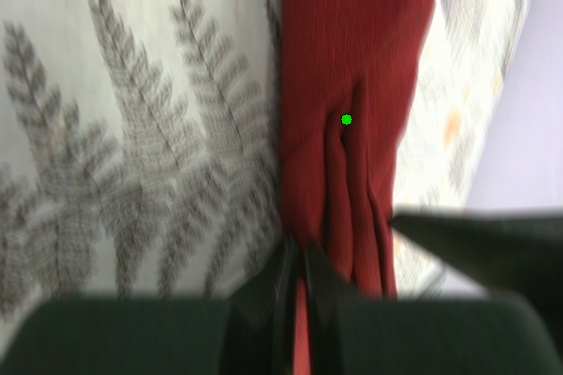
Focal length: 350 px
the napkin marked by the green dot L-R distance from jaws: right by 2.0 centimeters
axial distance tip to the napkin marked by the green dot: 3.2 centimeters
